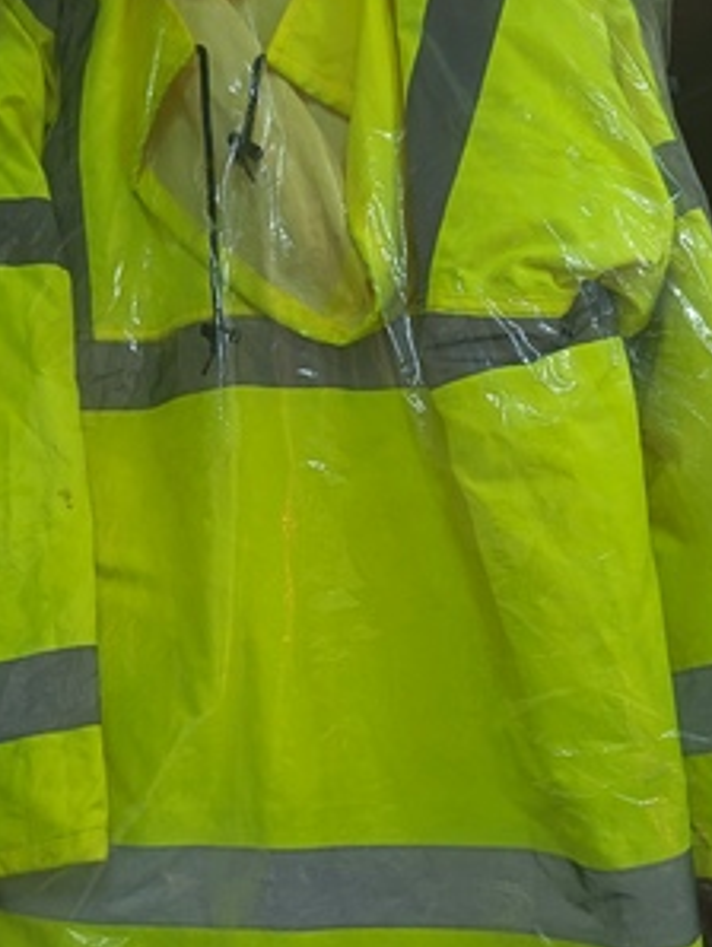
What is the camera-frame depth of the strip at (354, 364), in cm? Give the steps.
Edges: (75, 374), (616, 327)
Actual size parallel to the image plane ≈ 37.9 cm
Apparent size = √((616 - 75)² + (374 - 327)²) = 543 px
Focal length ≈ 1010 px
Distance = focal length × actual size / apparent size = 1010 × 37.9 / 543 = 70.5 cm
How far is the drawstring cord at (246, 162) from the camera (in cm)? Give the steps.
Edges: (205, 47), (205, 372)
Actual size parallel to the image plane ≈ 22.2 cm
Apparent size = 372 - 47 = 325 px
Distance = focal length × actual size / apparent size = 1010 × 22.2 / 325 = 69.0 cm
